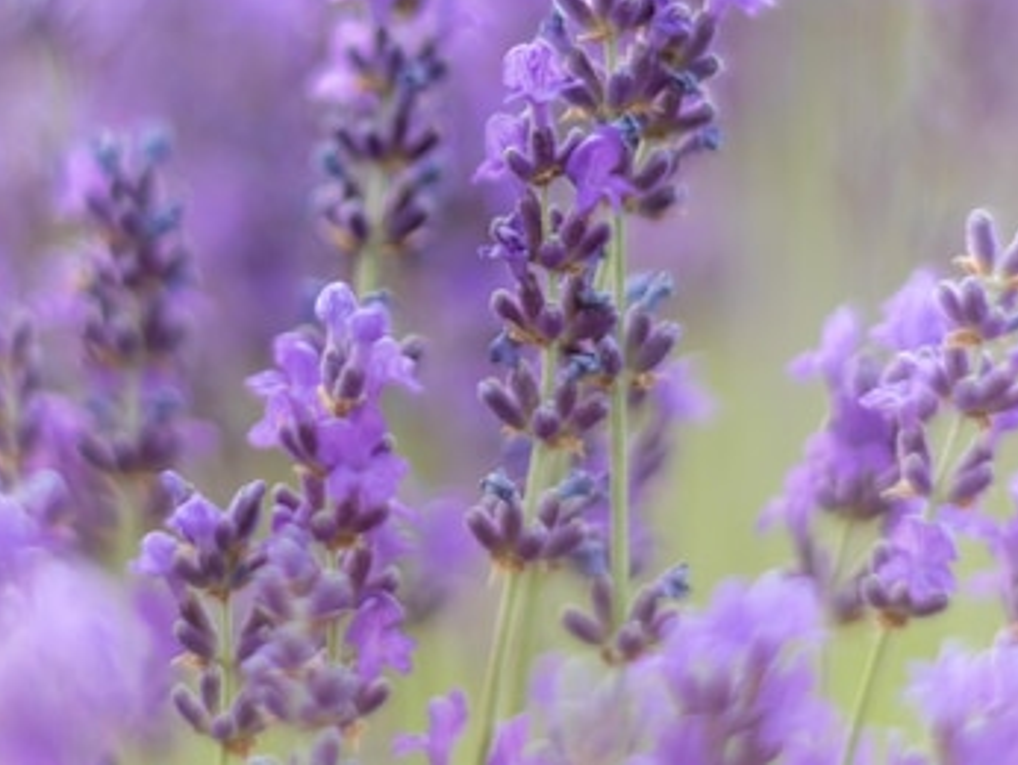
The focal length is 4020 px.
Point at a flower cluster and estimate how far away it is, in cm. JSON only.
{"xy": [386, 89], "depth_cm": 48.6}
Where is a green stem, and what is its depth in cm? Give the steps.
Position in the image: (619, 428)
Opposite edges: (619, 207), (622, 613)
Span in the image = sqrt((622 - 619)^2 + (613 - 207)^2) = 406 px
Physical span ≈ 4.5 cm
Depth = focal length * physical span / span in the image = 4020 * 4.5 / 406 = 44.6 cm
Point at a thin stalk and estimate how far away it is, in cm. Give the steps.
Position in the image: (519, 584)
Opposite edges: (481, 760), (557, 351)
Span in the image = sqrt((557 - 481)^2 + (760 - 351)^2) = 416 px
Physical span ≈ 4.7 cm
Depth = focal length * physical span / span in the image = 4020 * 4.7 / 416 = 45.4 cm
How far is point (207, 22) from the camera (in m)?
0.652
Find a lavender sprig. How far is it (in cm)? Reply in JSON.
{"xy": [578, 222], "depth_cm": 44.2}
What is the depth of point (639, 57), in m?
0.443
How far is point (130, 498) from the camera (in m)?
0.497
